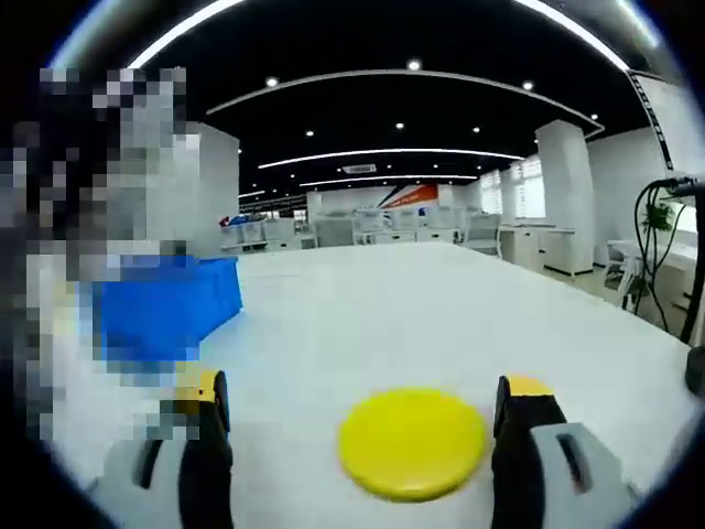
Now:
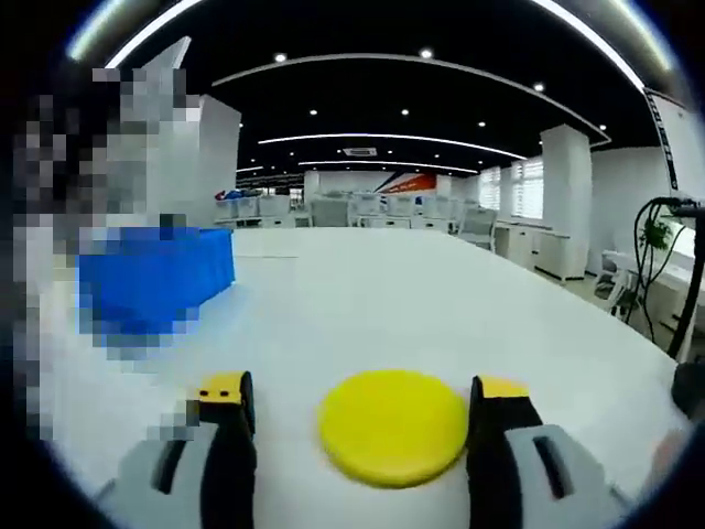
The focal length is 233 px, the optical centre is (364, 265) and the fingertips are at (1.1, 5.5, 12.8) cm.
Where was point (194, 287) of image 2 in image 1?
[201, 315]
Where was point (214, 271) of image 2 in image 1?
[220, 299]
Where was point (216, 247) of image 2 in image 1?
[221, 276]
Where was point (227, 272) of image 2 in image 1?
[234, 300]
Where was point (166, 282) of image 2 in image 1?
[175, 312]
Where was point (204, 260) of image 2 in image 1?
[210, 289]
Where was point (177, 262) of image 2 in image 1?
[184, 291]
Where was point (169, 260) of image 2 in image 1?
[175, 288]
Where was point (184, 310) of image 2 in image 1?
[195, 337]
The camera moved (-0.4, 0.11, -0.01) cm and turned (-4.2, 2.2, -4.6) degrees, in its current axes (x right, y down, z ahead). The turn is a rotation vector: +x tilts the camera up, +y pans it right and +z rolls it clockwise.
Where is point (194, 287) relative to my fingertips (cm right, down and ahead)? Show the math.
In image 1: (201, 315)
Lens distortion: too large to triangulate
Estimated depth ≈ 19.0 cm
Right of the camera ≈ -17.3 cm
Down from the camera ≈ 2.2 cm
Offset = (right, down, depth) - fingertips = (-17.3, 2.2, 19.0) - (1.1, 5.5, 12.8) = (-18.4, -3.3, 6.2) cm
Between the fingers? no
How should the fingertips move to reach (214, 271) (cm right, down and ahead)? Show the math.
In image 1: (220, 299)
Lens distortion: too large to triangulate
Estimated depth ≈ 22.6 cm
Right of the camera ≈ -17.2 cm
Down from the camera ≈ 0.7 cm
Offset = (right, down, depth) - fingertips = (-17.2, 0.7, 22.6) - (1.1, 5.5, 12.8) = (-18.3, -4.8, 9.8) cm
Between the fingers? no
